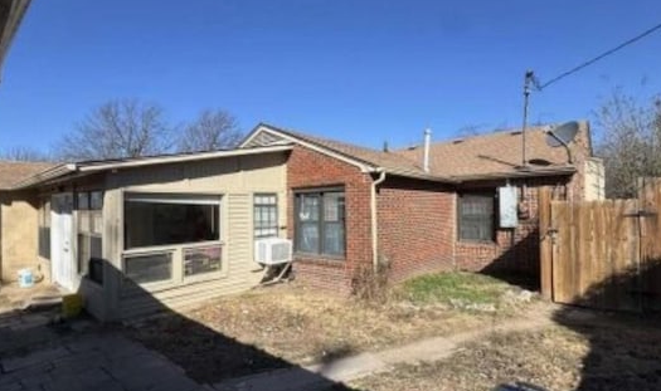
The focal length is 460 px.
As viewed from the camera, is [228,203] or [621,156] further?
[621,156]

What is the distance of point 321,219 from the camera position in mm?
10461

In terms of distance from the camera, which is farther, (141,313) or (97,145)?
(97,145)

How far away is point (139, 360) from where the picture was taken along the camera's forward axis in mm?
6184

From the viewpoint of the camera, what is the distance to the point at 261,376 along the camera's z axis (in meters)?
5.41

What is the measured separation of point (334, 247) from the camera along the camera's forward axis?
33.5 ft

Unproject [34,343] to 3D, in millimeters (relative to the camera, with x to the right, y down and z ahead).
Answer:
(-4551, 2287, 7103)

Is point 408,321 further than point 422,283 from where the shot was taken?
No

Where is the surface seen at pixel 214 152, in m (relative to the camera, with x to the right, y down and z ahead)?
(-2.36, -0.87, 9.45)

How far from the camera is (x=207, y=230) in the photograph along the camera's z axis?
31.8ft

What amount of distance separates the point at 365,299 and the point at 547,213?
3.87m

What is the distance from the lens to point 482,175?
1206cm

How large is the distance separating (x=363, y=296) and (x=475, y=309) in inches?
84.3

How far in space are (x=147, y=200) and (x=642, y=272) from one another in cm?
879

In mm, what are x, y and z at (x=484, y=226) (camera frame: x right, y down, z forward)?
(4103, 843, 12309)

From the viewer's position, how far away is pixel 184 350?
653 centimetres

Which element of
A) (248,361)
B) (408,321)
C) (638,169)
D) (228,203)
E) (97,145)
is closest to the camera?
(248,361)

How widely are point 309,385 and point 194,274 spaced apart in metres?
4.82

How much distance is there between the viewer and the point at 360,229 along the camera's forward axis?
9569 millimetres

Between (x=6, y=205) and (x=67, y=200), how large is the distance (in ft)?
13.8

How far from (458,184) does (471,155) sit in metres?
1.81

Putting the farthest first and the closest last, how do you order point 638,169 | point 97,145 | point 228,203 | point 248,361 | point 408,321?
point 97,145
point 638,169
point 228,203
point 408,321
point 248,361

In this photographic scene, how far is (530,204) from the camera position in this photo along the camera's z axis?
1143 cm
